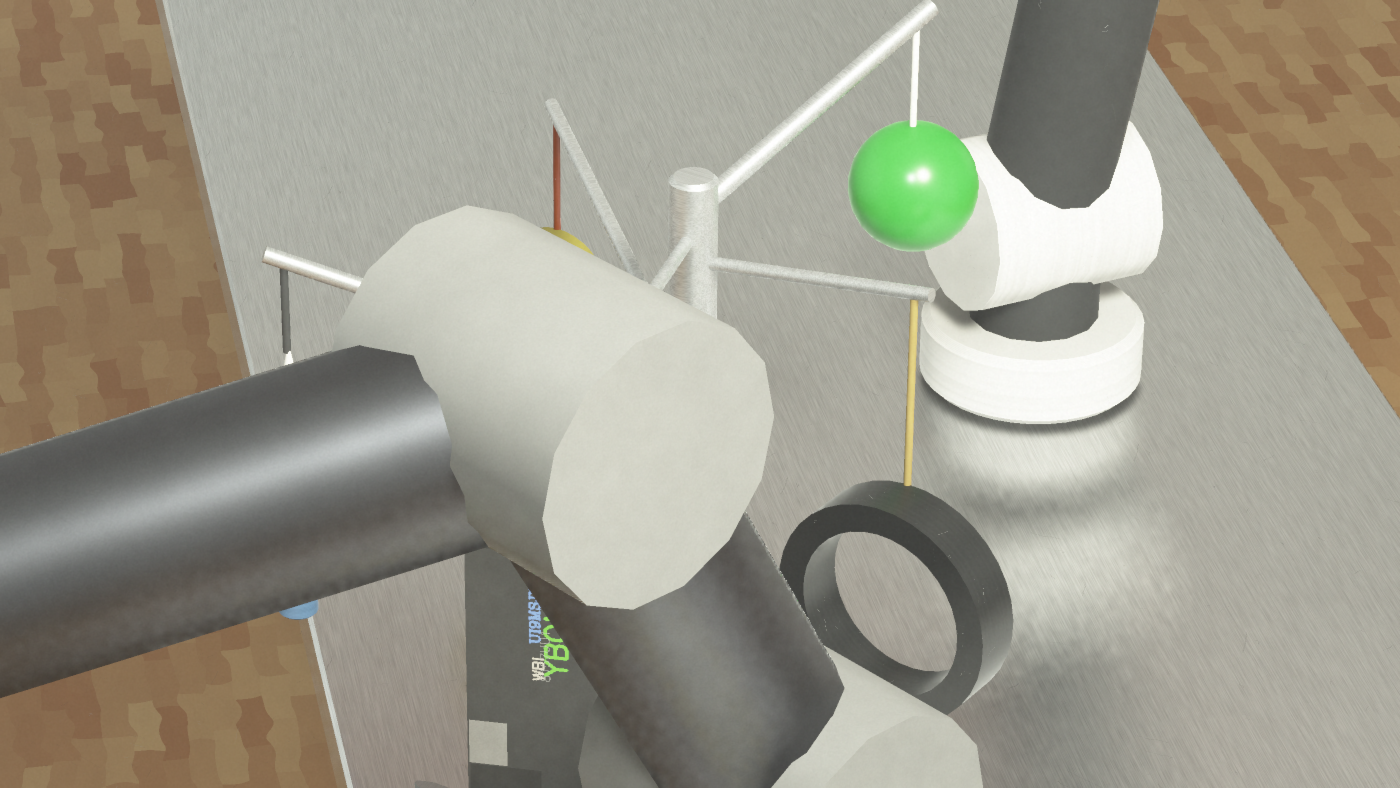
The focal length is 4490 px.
Along the camera's viewing axis, the surface at (1149,119) is 2.46 meters out.
Along the camera's viewing axis, the ball at (913,186) is 1.91 meters out.
Along the camera's viewing axis, the surface at (968,128) is 2.44 meters out.
